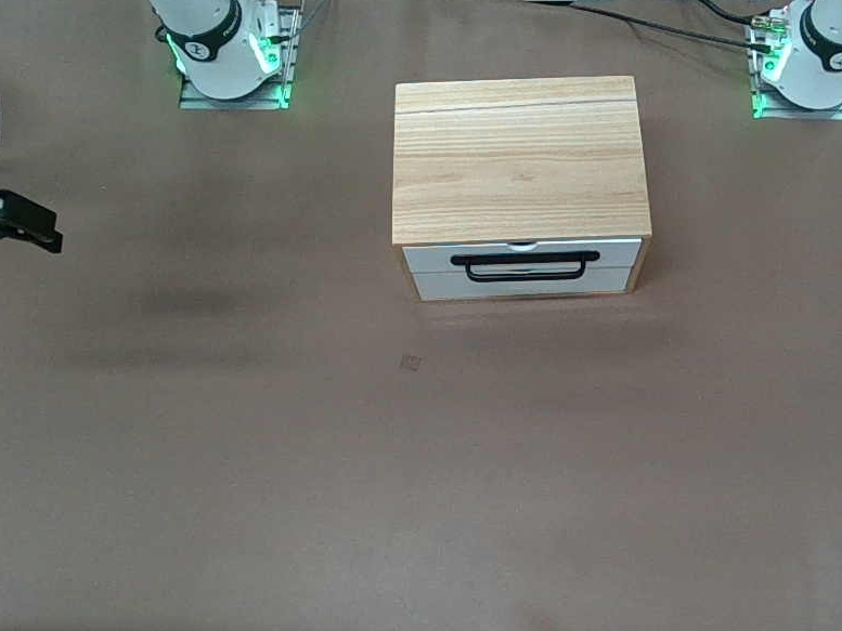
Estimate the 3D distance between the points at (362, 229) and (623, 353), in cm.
48.2
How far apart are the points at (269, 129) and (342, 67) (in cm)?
17.9
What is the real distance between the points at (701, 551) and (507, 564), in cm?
28.0
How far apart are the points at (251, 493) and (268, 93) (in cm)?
72.3
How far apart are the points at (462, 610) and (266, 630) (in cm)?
27.4
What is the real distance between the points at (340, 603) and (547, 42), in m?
1.02
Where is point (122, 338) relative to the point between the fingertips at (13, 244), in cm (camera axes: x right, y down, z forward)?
-10.8, 9.2, 39.7
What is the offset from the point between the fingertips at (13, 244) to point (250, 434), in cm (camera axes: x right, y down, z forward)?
11.5, 23.9, 34.6
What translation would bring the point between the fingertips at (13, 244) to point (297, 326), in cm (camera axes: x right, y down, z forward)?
16.7, 7.2, 40.4
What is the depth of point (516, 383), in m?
1.10
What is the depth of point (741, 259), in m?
1.17
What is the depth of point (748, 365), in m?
1.11
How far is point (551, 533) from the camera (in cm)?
102.7
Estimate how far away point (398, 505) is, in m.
1.04
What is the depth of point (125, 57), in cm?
129.9
